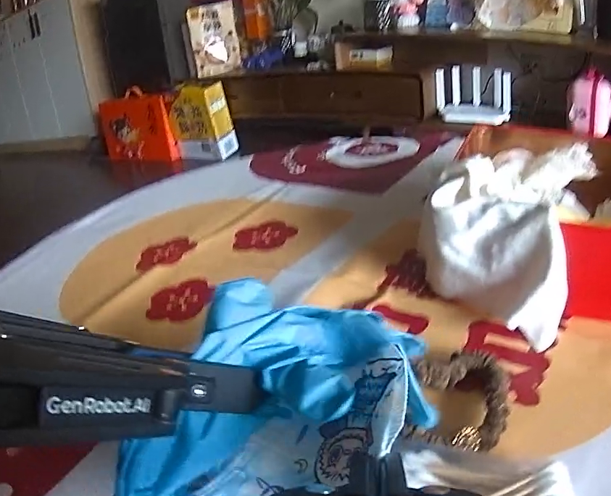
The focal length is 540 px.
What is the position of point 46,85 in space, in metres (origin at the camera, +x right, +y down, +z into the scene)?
(-1.570, -1.025, 2.908)

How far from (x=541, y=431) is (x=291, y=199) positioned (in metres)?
0.33

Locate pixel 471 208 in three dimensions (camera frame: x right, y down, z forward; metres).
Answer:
(0.092, -0.024, 0.294)

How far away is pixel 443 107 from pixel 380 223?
1.50 meters

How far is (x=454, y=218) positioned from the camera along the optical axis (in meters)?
0.30

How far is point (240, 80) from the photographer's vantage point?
6.923 ft

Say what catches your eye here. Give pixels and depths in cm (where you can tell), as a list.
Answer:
- brown braided ring (489, 387)
- thin printed face mask (346, 425): 17.0 cm

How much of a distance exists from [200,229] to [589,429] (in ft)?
1.18

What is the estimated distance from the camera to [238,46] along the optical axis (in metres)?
2.22

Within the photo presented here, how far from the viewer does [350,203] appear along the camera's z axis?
47.7 cm

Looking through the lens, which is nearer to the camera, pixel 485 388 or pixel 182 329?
pixel 485 388

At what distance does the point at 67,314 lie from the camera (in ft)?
1.28

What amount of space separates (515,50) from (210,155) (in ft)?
4.17

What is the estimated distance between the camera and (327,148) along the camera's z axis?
0.62 metres

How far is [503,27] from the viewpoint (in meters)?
1.66

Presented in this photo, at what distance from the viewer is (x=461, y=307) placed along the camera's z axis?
0.31 metres

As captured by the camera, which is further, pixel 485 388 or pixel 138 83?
pixel 138 83

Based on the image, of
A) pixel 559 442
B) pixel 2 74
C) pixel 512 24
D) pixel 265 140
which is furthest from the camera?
pixel 2 74
